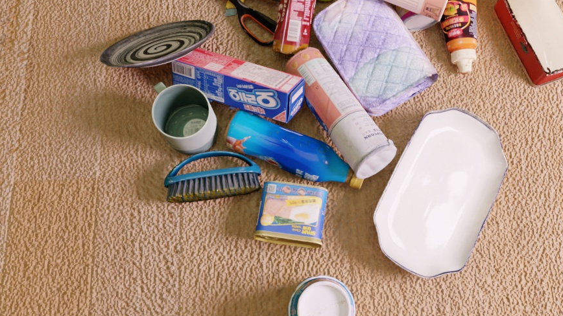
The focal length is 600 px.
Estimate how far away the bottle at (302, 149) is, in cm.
90.3
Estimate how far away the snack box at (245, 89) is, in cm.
90.7
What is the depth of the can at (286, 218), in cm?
87.8
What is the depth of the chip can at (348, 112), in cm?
90.3
